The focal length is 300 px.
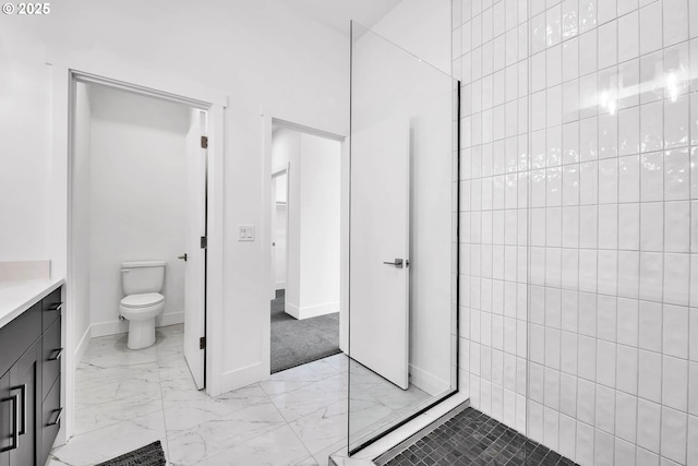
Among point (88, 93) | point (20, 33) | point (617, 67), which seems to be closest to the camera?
point (617, 67)

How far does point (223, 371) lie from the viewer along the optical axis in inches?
75.9

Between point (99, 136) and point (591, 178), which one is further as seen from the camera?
point (99, 136)

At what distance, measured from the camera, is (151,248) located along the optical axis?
10.6ft

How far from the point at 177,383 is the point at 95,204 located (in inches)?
81.7

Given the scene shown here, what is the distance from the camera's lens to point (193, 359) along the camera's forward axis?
6.85ft

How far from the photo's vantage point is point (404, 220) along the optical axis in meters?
1.76

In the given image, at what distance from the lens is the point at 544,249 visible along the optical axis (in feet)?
4.52

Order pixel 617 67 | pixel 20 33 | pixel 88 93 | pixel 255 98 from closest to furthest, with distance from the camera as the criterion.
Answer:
pixel 617 67, pixel 20 33, pixel 255 98, pixel 88 93

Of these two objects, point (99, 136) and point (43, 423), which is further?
point (99, 136)

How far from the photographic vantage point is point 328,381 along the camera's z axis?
6.97ft

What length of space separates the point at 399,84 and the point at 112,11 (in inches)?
63.2

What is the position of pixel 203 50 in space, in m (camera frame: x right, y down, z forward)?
(-0.92, -1.15, 1.88)

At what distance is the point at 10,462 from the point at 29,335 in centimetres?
39

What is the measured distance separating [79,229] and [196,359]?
5.02ft

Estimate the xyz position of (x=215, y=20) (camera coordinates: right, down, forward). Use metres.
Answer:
(-0.86, -1.37, 1.92)

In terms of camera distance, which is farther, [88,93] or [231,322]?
[88,93]

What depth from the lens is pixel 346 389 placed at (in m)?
2.03

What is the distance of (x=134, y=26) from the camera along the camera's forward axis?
5.46ft

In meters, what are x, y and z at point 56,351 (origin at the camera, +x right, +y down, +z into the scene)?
(-1.34, 0.55, 1.37)

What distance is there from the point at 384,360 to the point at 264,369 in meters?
0.90

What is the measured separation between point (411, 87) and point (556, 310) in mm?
1372

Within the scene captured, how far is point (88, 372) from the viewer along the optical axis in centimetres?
218
